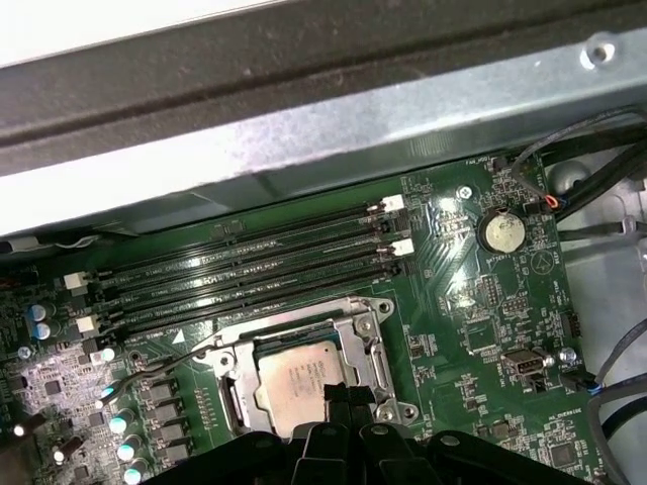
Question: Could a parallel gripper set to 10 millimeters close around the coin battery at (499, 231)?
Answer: No.

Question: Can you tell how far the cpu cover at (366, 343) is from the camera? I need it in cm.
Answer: 19.8 centimeters.

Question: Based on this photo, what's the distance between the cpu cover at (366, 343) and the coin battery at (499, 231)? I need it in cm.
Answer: Straight line: 8.6 centimeters.

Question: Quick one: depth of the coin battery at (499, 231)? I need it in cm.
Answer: It's roughly 19.7 centimeters from the lens.

